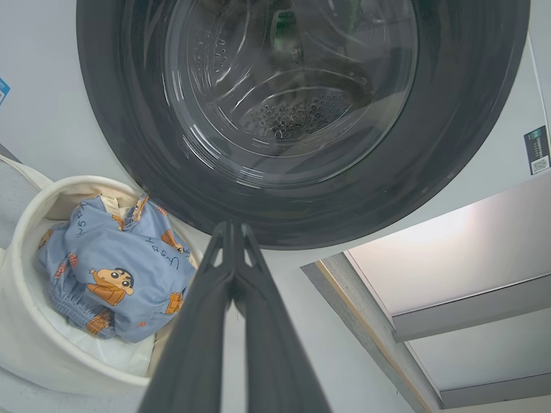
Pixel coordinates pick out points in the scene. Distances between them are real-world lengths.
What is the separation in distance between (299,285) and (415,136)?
1.08m

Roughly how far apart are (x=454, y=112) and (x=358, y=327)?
157.7 centimetres

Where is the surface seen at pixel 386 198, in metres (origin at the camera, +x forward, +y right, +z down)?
(0.410, 0.152, -0.011)

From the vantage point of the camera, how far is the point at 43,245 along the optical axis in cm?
34.6

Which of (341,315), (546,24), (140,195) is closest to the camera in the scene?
(546,24)

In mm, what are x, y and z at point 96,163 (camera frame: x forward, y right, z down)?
(449, -304, -73)

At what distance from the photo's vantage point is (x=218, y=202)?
444 mm

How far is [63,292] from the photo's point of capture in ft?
1.08

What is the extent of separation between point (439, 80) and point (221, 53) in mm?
270

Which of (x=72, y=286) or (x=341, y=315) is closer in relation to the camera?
(x=72, y=286)

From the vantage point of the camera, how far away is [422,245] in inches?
70.73

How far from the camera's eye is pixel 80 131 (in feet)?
1.36

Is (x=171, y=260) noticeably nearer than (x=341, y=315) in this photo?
Yes

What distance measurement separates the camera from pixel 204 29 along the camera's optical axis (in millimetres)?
351

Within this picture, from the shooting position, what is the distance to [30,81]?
37.4 cm

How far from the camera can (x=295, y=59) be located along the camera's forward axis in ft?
1.24

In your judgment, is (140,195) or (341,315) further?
(341,315)

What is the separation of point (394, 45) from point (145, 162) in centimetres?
35.6

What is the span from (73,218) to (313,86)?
385 mm

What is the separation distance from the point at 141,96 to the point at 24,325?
29.3 centimetres

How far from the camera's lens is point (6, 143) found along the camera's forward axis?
17.37 inches

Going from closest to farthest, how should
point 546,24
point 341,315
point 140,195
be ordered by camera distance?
point 546,24, point 140,195, point 341,315

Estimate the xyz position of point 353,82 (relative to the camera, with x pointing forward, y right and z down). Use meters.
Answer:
(0.380, 0.102, -0.163)
